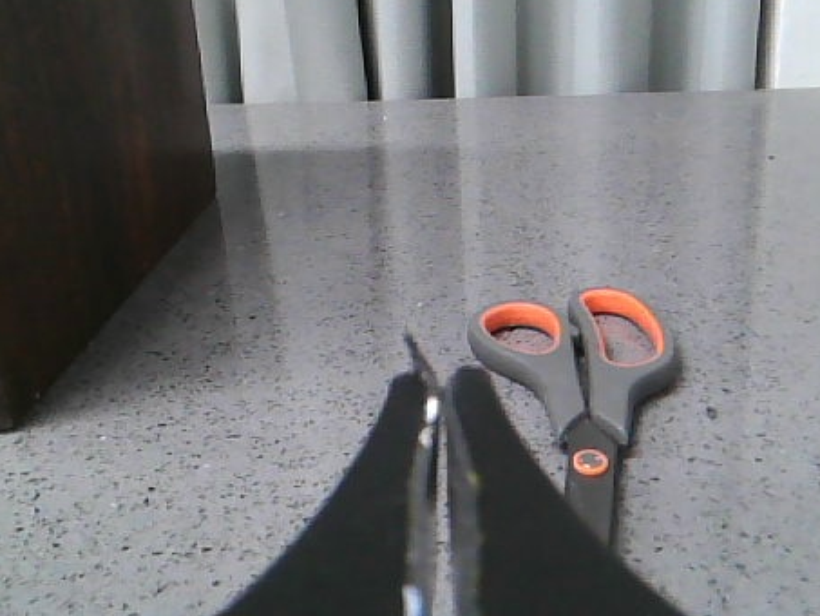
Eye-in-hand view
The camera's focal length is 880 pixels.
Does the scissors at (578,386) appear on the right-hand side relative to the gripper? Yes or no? Yes.
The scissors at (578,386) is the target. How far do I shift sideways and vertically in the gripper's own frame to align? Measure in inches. 1.9 right, 3.8 down
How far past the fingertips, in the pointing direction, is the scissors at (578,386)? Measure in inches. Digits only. 6.3
